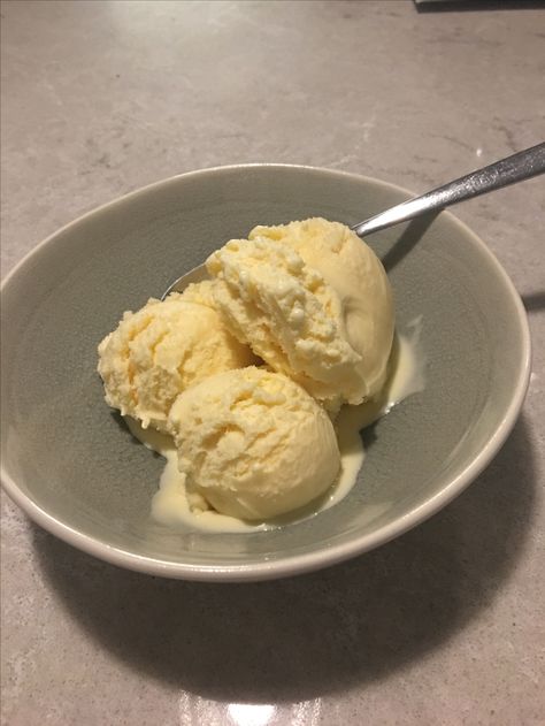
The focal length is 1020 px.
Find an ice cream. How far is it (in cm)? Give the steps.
Pixel: (247, 404)
Edges: (162, 521), (351, 231)
Apparent span = √((351 - 162)² + (521 - 231)²) = 346 px
Physical span ≈ 10.0 cm
Distance from the camera = focal length × physical span / apparent span = 1020 × 10.0 / 346 = 29.5 cm
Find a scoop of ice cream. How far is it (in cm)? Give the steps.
Pixel: (351, 291)
Edges: (309, 220), (385, 376)
Apparent span = √((385 - 309)² + (376 - 220)²) = 174 px
Physical span ≈ 5.2 cm
Distance from the camera = focal length × physical span / apparent span = 1020 × 5.2 / 174 = 30.5 cm
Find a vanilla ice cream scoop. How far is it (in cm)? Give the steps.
Pixel: (309, 306)
Edges: (233, 239), (383, 377)
Apparent span = √((383 - 233)² + (377 - 239)²) = 204 px
Physical span ≈ 5.9 cm
Distance from the camera = focal length × physical span / apparent span = 1020 × 5.9 / 204 = 29.5 cm
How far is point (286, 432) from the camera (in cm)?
28.4
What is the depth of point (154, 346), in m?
0.309
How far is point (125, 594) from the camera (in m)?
0.293
